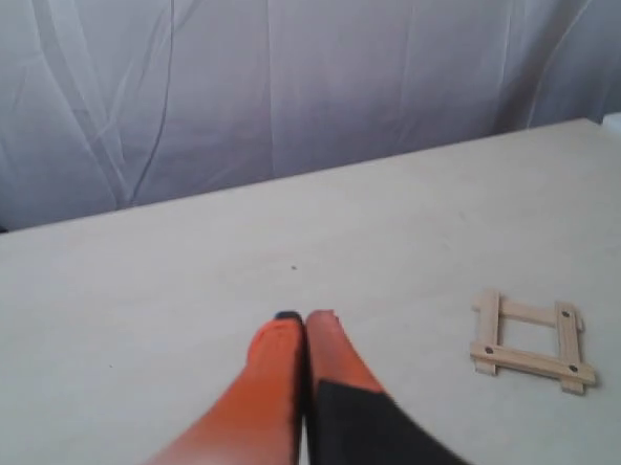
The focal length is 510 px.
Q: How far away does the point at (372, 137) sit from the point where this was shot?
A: 37.6 in, roughly.
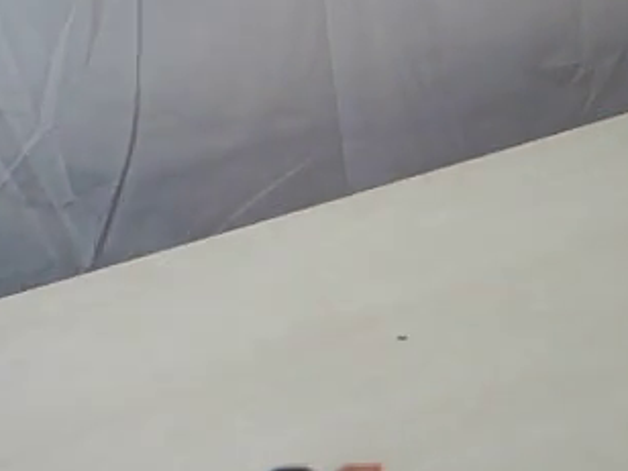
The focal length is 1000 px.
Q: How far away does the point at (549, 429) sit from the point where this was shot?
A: 20.7 in, roughly.
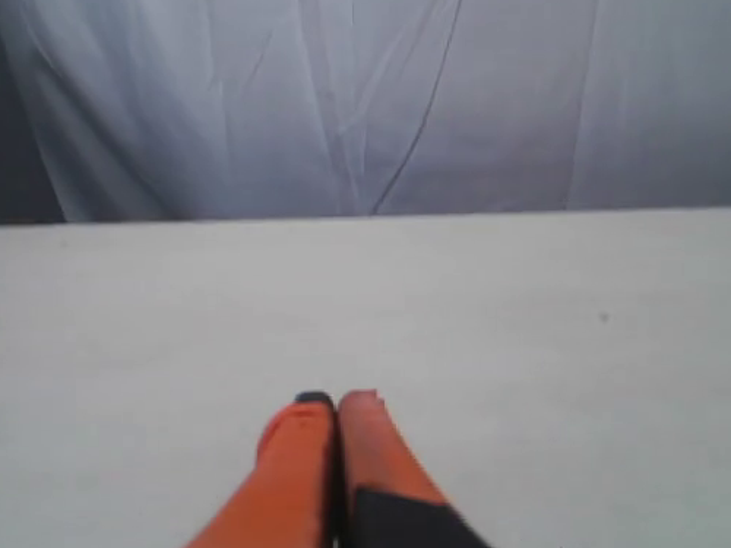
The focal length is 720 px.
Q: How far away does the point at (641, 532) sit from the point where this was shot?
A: 14.8 in, roughly.
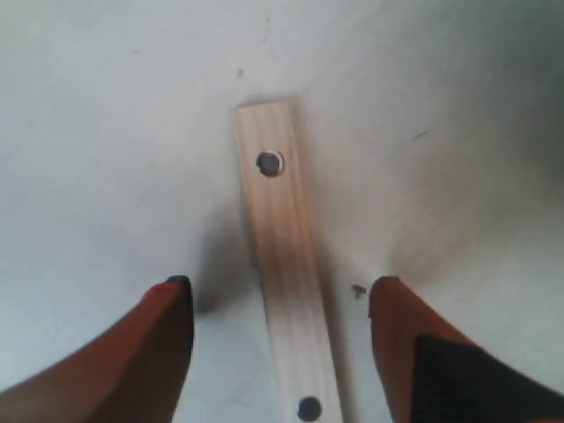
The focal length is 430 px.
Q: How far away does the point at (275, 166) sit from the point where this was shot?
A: 4.9 in, roughly.
